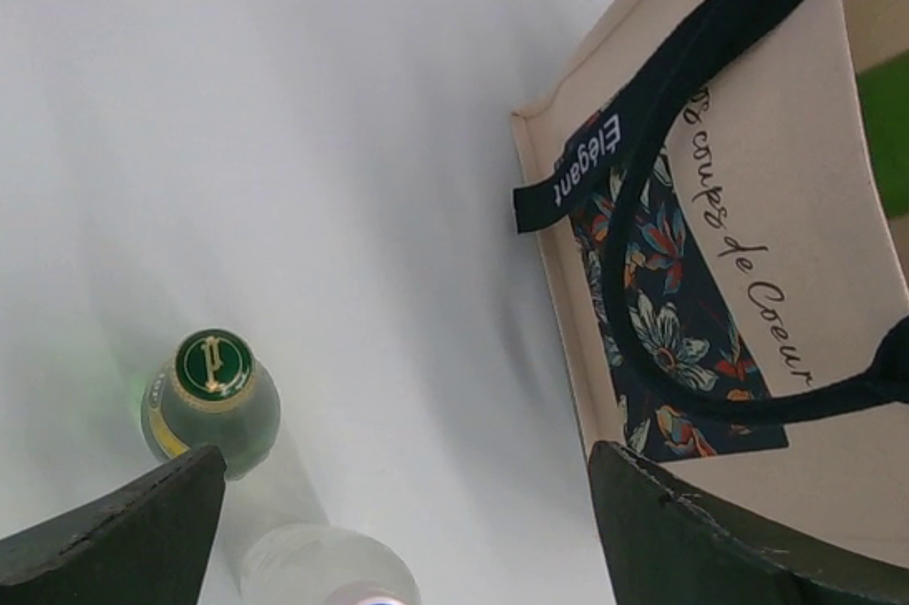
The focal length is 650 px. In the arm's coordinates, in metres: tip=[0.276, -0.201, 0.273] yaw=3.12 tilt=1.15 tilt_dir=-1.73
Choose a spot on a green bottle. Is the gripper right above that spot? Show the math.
Green bottle: pixel (214, 398)
Where the gripper would land: (284, 509)
Offset right in the picture ≈ -0.044 m
Offset up in the picture ≈ 0.027 m
Picture right, in the arm's axes = (cos(yaw), sin(yaw)) = (cos(3.12), sin(3.12)) = (-1.000, 0.022)
Picture up, in the arm's axes = (-sin(yaw), cos(yaw)) = (-0.022, -1.000)
Move = offset right * picture right + offset up * picture up = -0.044 * (-1.000, 0.022) + 0.027 * (-0.022, -1.000) = (0.043, -0.028) m
Goal = tip + move = (0.276, -0.201) + (0.043, -0.028) = (0.319, -0.229) m
Distance to move = sqrt(0.043^2 + (-0.028)^2) = 0.051 m
Lined up (within 0.02 m)? 0.051 >= 0.02, so no
